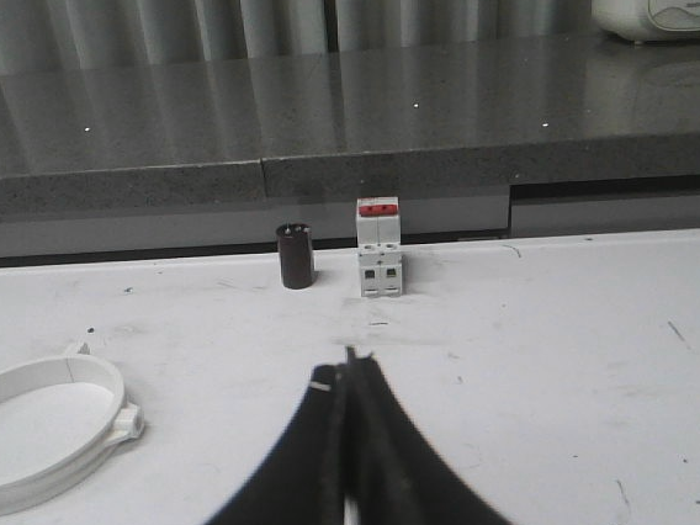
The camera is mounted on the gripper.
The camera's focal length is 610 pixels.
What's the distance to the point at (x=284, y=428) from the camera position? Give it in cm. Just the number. 37.9
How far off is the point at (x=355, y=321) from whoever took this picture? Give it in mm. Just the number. 477
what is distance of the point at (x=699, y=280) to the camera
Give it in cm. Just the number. 49.5
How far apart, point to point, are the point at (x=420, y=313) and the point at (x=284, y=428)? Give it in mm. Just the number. 153
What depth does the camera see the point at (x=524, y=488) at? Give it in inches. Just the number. 12.8
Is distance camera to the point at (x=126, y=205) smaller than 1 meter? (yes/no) yes
